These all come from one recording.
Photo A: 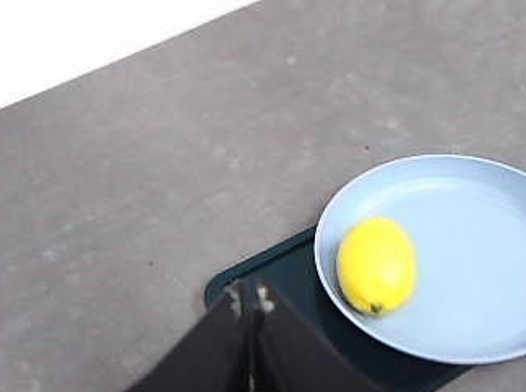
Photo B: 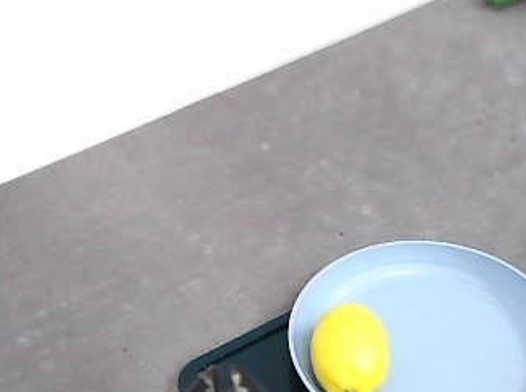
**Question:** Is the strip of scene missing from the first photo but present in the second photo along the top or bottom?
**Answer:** top

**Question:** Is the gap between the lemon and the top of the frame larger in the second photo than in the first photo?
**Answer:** yes

